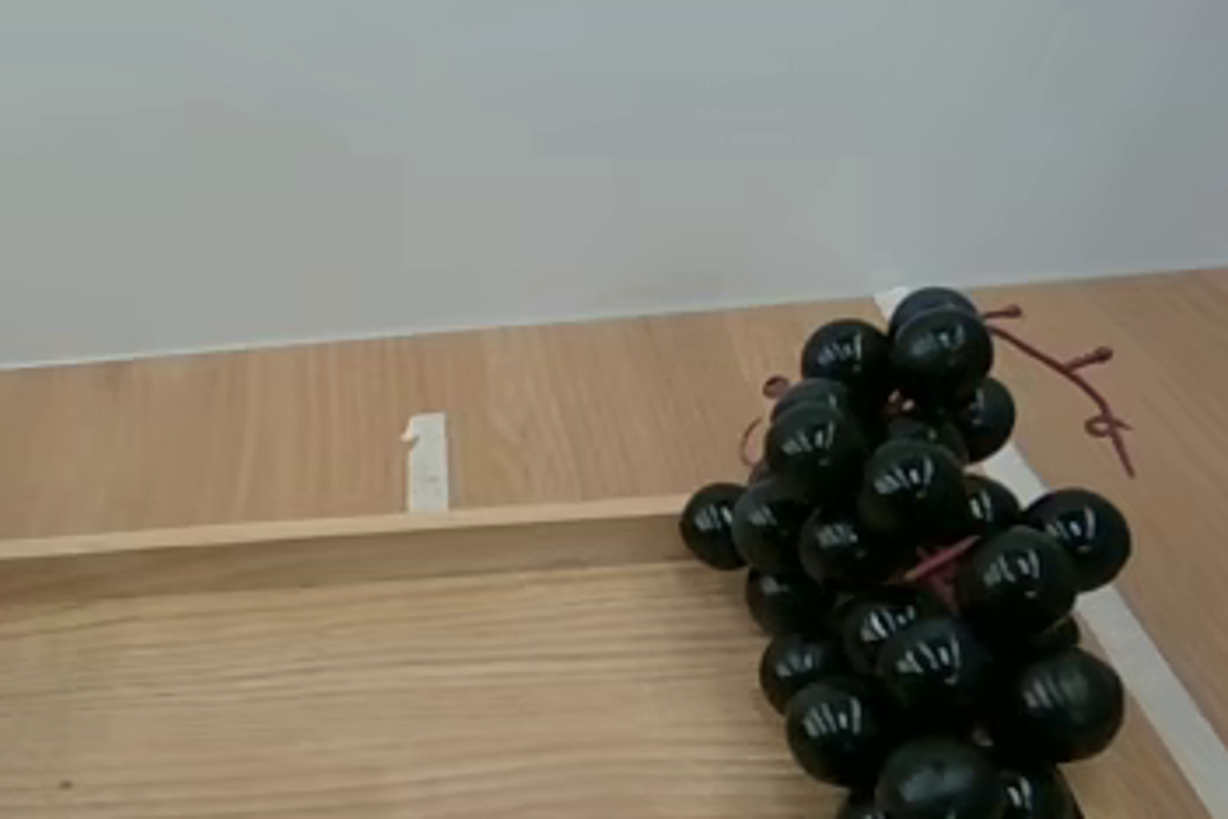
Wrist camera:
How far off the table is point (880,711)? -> It's 4.0 cm up.
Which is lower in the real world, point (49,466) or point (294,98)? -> It's point (49,466).
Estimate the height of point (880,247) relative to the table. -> It's 1.7 cm up.
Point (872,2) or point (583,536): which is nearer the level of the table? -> It's point (583,536).
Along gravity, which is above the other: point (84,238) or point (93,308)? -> Point (84,238) is higher.
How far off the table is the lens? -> The camera is at 21.7 cm.
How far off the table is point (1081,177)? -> Its height is 3.7 cm.
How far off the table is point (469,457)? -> It's 0.0 cm up.
